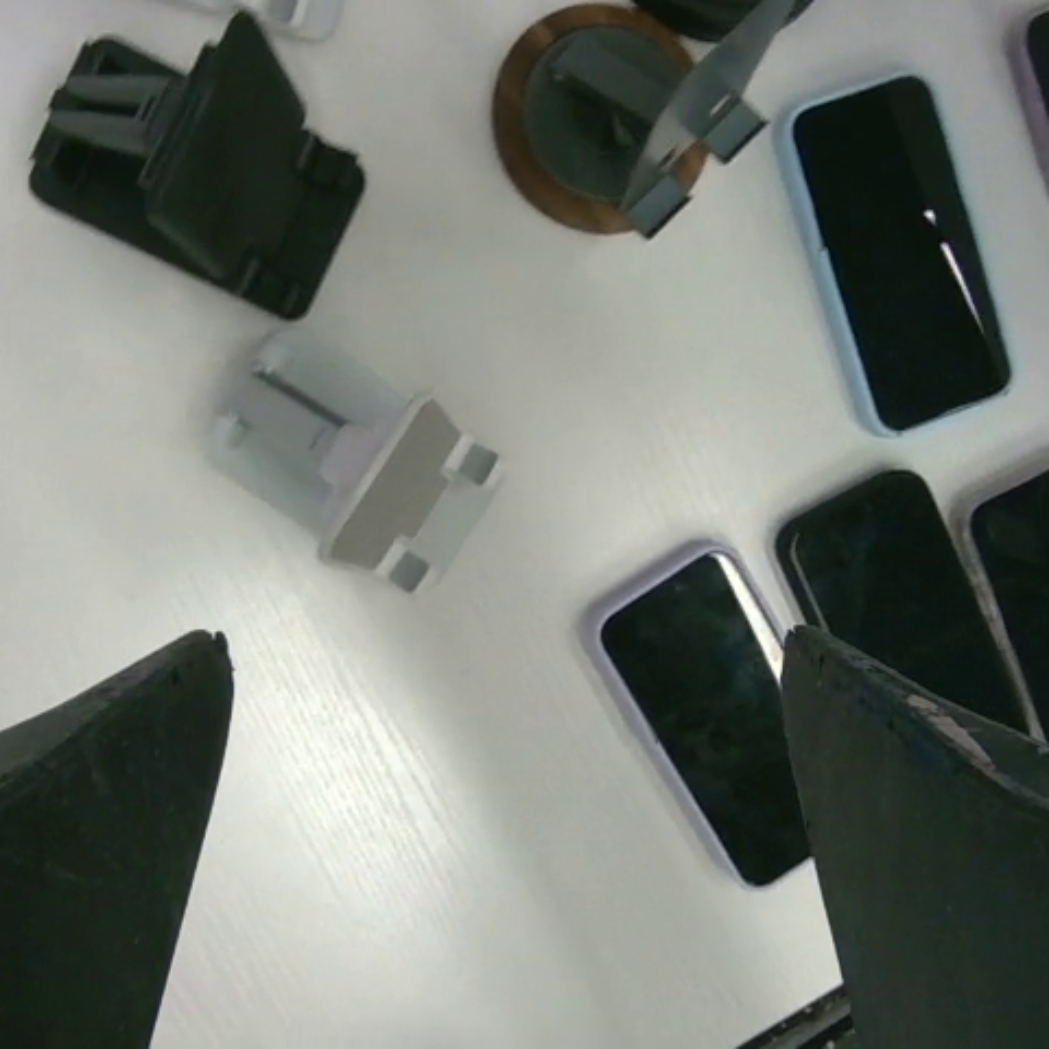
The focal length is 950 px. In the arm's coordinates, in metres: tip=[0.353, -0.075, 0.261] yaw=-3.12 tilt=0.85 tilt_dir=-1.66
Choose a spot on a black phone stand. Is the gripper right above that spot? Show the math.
Black phone stand: at (182, 158)
Going straight down, the gripper lands at: (431, 549)
Error right in the picture ≈ -0.075 m
Error up in the picture ≈ 0.121 m
Picture right, in the arm's axes = (cos(yaw), sin(yaw)) = (cos(-3.12), sin(-3.12)) = (-1.000, -0.022)
Picture up, in the arm's axes = (-sin(yaw), cos(yaw)) = (0.022, -1.000)
Move = error right × picture right + error up × picture up = -0.075 × (-1.000, -0.022) + 0.121 × (0.022, -1.000) = (0.078, -0.119) m
New position = tip + move = (0.353, -0.075) + (0.078, -0.119) = (0.431, -0.194) m
Length of the move = √(0.078² + (-0.119)²) = 0.142 m
Lined up (within 0.02 m)? 0.142 ≥ 0.02, so no
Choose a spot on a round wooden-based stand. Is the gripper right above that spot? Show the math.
Round wooden-based stand: at (567, 140)
Going straight down, the gripper lands at: (431, 549)
Error right in the picture ≈ 0.057 m
Error up in the picture ≈ 0.165 m
Picture right, in the arm's axes = (cos(yaw), sin(yaw)) = (cos(-3.12), sin(-3.12)) = (-1.000, -0.022)
Picture up, in the arm's axes = (-sin(yaw), cos(yaw)) = (0.022, -1.000)
Move = error right × picture right + error up × picture up = 0.057 × (-1.000, -0.022) + 0.165 × (0.022, -1.000) = (-0.053, -0.166) m
New position = tip + move = (0.353, -0.075) + (-0.053, -0.166) = (0.300, -0.241) m
Length of the move = √((-0.053)² + (-0.166)²) = 0.174 m
Lined up (within 0.02 m)? 0.174 ≥ 0.02, so no
